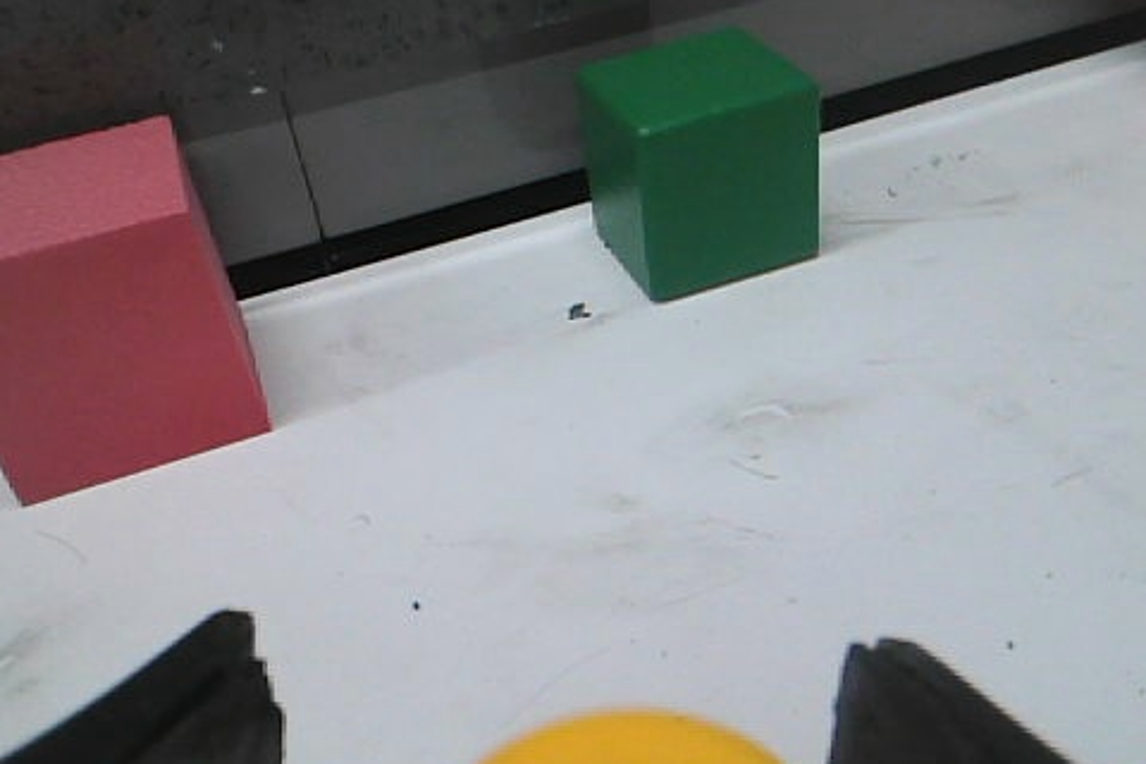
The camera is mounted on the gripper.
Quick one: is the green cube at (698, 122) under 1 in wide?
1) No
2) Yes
1
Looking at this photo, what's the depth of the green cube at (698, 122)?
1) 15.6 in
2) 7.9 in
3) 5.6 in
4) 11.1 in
4
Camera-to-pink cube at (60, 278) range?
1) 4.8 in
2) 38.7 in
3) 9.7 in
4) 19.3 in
3
